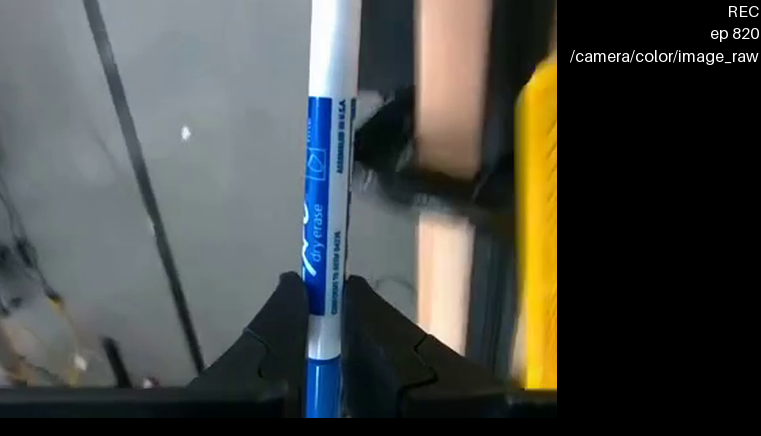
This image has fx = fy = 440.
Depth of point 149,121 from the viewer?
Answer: Approximately 59.7 inches
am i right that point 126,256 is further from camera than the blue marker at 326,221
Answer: Yes
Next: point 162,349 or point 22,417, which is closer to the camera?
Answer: Point 22,417
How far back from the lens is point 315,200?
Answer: Approximately 3.7 inches
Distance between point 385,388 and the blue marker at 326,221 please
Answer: Approximately 1.5 inches
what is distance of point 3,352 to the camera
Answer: Approximately 131.0 inches
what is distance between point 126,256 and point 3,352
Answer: Approximately 84.1 inches
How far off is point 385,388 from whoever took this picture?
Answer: Approximately 2.5 inches
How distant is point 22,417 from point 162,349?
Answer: Approximately 92.6 inches
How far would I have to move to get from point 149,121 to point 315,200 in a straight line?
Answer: Approximately 59.9 inches
